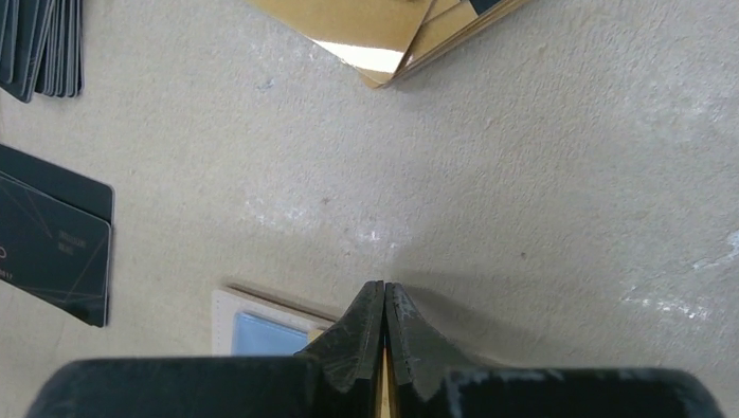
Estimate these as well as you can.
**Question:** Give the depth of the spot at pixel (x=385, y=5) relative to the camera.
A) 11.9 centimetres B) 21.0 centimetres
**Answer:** A

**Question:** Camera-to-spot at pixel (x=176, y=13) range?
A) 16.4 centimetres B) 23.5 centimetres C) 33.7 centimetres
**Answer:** A

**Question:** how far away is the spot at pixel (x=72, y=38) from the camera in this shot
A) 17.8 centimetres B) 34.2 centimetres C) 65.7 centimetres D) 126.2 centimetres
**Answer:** A

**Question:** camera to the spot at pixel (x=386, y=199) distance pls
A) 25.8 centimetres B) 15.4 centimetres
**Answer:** B

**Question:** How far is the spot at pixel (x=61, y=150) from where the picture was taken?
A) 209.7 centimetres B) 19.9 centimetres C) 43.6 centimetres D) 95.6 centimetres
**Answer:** B

